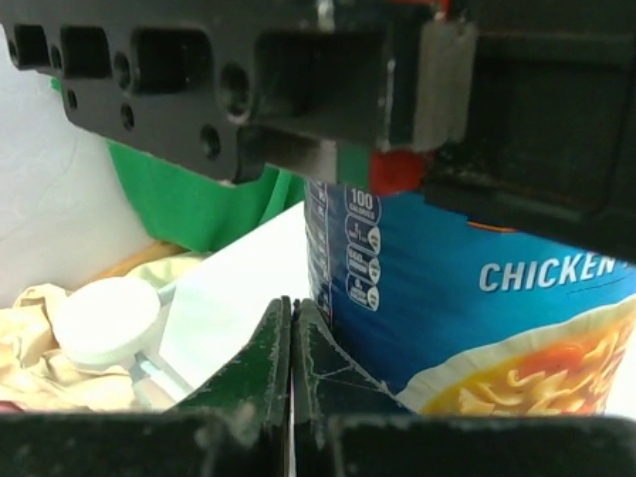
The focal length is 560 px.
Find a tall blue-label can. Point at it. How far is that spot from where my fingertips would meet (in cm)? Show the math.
Where the fingertips would meet: at (292, 314), depth ≈ 14.9 cm
Tall blue-label can: at (480, 320), depth ≈ 11.3 cm
Ahead = object depth − fingertip depth = 11.3 − 14.9 = -3.6 cm
Right of the fingertips ≈ 3.9 cm
Down from the fingertips ≈ -0.3 cm
Straight-line distance = √(ahead² + right² + down²) = √((-3.6)² + 3.9² + (-0.3)²) = 5.3 cm
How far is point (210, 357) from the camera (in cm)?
17.4
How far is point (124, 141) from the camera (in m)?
0.075
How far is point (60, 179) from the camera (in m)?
0.563
